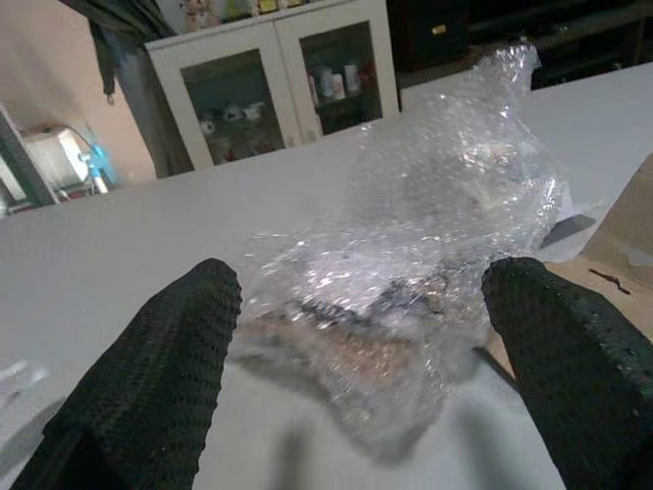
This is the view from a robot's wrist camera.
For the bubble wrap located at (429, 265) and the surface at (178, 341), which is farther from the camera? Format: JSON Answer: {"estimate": "bubble wrap located at (429, 265)"}
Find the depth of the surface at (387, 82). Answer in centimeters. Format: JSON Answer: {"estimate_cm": 119.5}
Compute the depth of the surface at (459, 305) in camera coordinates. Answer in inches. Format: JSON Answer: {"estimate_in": 7.6}
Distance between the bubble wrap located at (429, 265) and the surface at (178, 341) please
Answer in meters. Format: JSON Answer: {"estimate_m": 0.146}
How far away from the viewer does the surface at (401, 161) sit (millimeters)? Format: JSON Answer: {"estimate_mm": 258}
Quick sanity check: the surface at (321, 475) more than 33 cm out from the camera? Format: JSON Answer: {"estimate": false}
